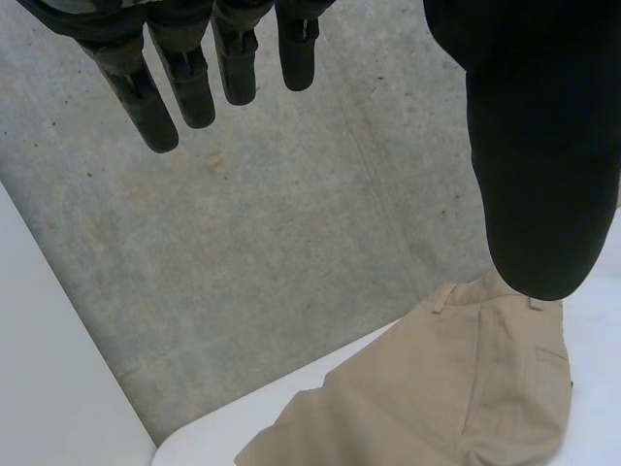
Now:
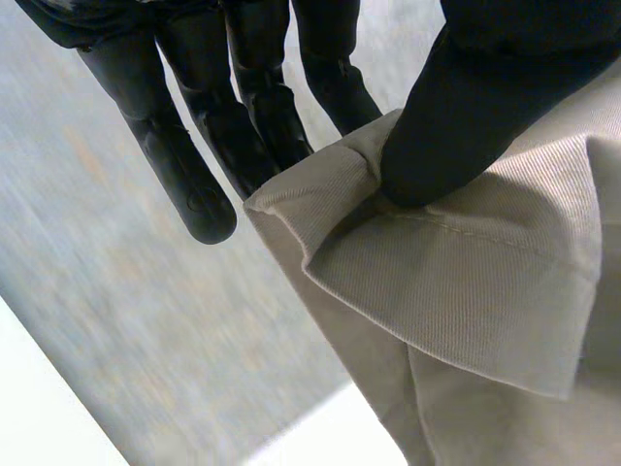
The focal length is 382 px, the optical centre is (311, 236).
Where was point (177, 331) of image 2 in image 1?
[177, 263]
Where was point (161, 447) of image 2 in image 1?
[150, 371]
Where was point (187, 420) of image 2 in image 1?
[177, 351]
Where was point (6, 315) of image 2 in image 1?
[16, 220]
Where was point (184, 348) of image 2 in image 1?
[183, 280]
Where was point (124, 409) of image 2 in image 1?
[119, 329]
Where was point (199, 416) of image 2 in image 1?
[189, 349]
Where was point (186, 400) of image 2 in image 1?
[179, 331]
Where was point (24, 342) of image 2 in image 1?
[31, 248]
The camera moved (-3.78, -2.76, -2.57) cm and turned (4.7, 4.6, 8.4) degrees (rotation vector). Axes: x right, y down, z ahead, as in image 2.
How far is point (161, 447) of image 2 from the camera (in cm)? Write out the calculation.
Match in image 1: (150, 371)
Lens distortion: small
With the camera's turn undone = (150, 371) rotated by (-4.7, -4.6, -8.4) degrees = (132, 440)
Parallax in x = 132 − 161 = -29 px
Pixels from centre = 132 − 311 = -179 px
Depth = (focal length × move right − pixels from centre × move ahead) ÷ parallax = (382 × (-3.78) − (-179) × (-2.57)) ÷ (-29) = (-1443.96 − 460.03) ÷ (-29) = -1903.99 ÷ (-29) = 65.7 cm
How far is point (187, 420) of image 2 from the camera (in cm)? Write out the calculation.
Match in image 1: (177, 351)
Lens distortion: small
With the camera's turn undone = (177, 351) rotated by (-4.7, -4.6, -8.4) degrees = (159, 412)
Parallax in x = 159 − 187 = -28 px
Pixels from centre = 159 − 311 = -152 px
Depth = (focal length × move right − pixels from centre × move ahead) ÷ parallax = (382 × (-3.78) − (-152) × (-2.57)) ÷ (-28) = (-1443.96 − 390.64) ÷ (-28) = -1834.6 ÷ (-28) = 65.5 cm
